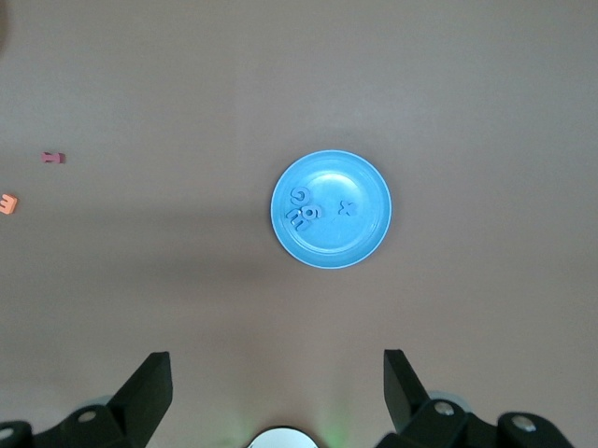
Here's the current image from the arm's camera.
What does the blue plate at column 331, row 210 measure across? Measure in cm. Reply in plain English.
19.7 centimetres wide.

